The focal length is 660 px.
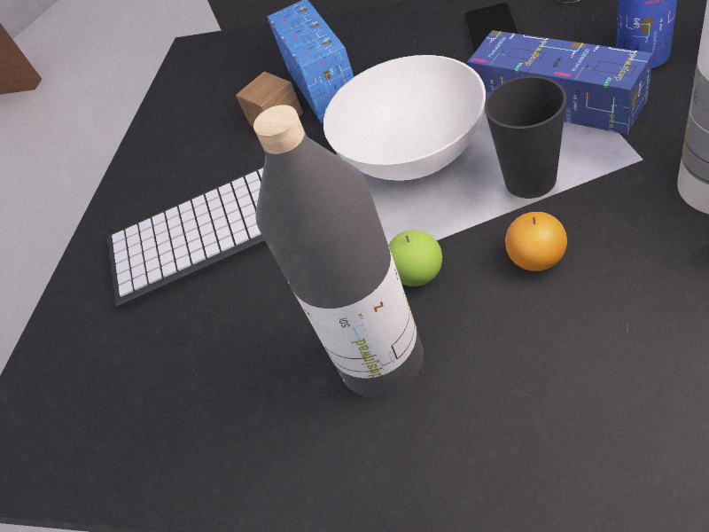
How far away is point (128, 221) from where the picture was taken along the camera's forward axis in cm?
90.4

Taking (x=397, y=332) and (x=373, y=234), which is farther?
(x=397, y=332)

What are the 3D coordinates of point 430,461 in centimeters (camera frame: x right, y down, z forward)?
(6.7, 17.4, 59.1)

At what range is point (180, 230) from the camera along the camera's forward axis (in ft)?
2.752

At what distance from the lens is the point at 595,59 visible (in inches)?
30.02

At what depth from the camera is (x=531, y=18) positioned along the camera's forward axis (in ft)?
3.127

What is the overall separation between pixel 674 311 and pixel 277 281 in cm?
41.6

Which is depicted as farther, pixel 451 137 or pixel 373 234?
pixel 451 137

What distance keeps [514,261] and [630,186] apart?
16.8cm

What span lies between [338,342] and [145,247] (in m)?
0.375

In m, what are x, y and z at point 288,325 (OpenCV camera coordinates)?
(-0.072, 0.065, 0.724)

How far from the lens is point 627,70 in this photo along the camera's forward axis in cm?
73.8

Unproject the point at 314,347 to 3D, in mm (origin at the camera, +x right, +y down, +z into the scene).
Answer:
(-42, 85, 698)

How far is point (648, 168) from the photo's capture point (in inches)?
28.79

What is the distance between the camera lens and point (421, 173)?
0.758 meters

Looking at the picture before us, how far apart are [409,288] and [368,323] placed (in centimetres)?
17.4

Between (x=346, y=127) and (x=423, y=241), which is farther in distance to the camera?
(x=346, y=127)

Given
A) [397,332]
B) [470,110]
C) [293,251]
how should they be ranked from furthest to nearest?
[470,110] → [397,332] → [293,251]

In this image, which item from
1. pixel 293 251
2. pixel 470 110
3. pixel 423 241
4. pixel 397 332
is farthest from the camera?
pixel 470 110

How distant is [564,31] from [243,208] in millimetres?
504

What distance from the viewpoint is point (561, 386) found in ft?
1.977

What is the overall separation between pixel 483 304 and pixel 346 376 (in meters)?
0.161

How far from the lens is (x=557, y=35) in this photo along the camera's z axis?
2.999ft
